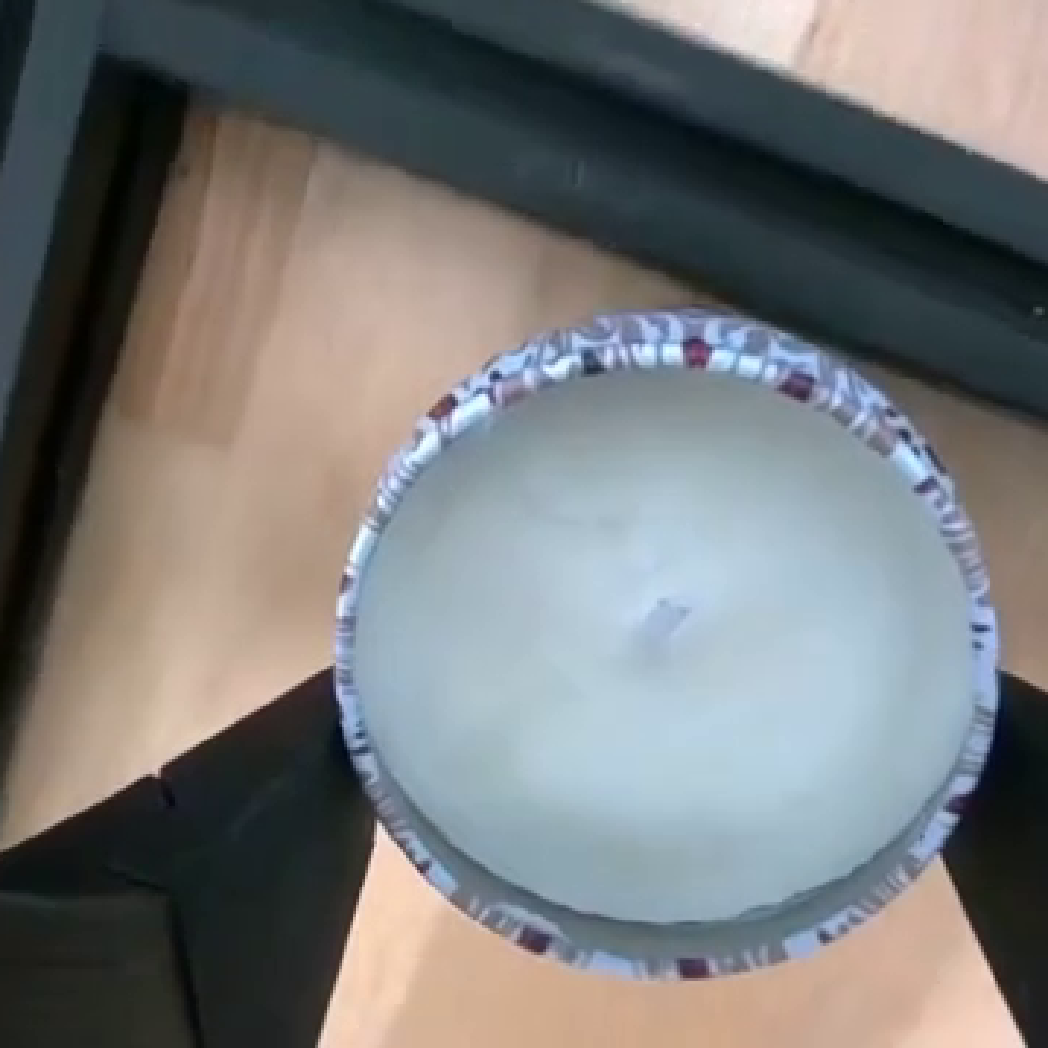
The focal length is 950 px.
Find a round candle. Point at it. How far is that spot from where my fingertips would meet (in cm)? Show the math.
Where the fingertips would meet: at (640, 692), depth ≈ 10.9 cm
Round candle: at (667, 661), depth ≈ 9.0 cm
Forward = object depth − fingertip depth = 9.0 − 10.9 = -1.9 cm
Right of the fingertips ≈ 0.1 cm
Down from the fingertips ≈ -0.6 cm
Distance = √(forward² + right² + down²) = √((-1.9)² + 0.1² + (-0.6)²) = 2.0 cm
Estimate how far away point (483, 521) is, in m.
0.086
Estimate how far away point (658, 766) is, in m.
0.091
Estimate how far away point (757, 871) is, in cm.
8.9
